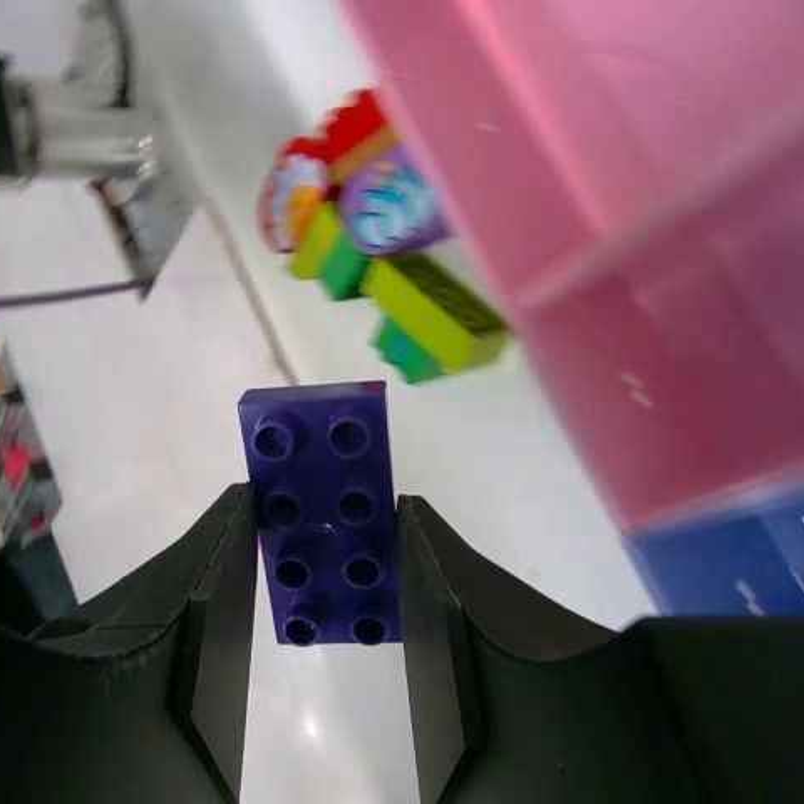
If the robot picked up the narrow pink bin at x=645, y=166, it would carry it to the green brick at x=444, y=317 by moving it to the left in the frame.
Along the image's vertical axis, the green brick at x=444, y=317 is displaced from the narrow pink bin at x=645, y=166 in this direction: down.
